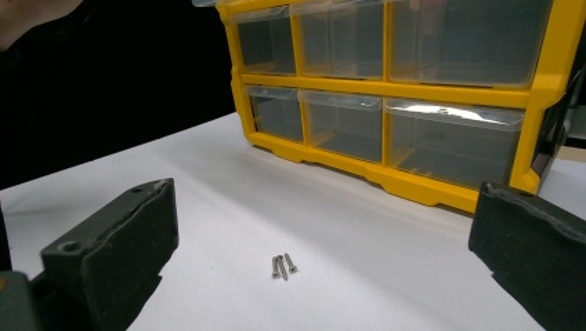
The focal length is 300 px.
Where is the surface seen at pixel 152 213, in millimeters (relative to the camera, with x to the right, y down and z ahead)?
(-36, 12, 77)

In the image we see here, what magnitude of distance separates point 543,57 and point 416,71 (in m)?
0.092

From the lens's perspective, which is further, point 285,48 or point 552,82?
point 285,48

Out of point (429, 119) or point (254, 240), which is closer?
point (429, 119)

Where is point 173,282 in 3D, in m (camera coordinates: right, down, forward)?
(-0.103, 0.101, 0.258)

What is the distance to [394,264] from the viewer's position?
9.51 inches

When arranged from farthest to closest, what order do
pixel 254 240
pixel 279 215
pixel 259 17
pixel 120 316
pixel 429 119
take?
pixel 259 17
pixel 279 215
pixel 254 240
pixel 429 119
pixel 120 316

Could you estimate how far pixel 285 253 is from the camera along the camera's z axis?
271 millimetres

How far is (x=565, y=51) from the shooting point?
195 mm

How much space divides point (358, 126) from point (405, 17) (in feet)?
0.401

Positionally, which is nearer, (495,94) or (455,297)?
(455,297)

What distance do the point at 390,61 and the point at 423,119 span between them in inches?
2.52

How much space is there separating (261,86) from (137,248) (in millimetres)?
389

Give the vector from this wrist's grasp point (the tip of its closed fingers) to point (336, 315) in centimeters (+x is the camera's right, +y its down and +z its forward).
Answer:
(2.2, 9.8, 9.6)

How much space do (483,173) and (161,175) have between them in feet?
1.361

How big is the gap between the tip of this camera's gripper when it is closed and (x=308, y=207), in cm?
22.1

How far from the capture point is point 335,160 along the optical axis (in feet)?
1.254

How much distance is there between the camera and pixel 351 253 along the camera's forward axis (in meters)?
0.260

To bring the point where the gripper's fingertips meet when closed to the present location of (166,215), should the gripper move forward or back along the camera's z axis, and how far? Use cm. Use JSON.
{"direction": "back", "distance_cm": 2.9}

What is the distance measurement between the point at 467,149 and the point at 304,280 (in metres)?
0.185

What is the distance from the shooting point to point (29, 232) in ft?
1.175

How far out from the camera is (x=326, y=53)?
0.338m

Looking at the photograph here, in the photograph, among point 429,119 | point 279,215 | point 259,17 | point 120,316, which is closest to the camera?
point 120,316

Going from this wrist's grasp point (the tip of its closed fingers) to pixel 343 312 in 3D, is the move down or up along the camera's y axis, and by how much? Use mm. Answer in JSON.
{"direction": "down", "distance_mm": 97}

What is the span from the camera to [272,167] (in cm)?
43.1

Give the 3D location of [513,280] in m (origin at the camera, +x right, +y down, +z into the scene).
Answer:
(0.059, 0.031, 0.079)

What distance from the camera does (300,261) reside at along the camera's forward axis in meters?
0.259
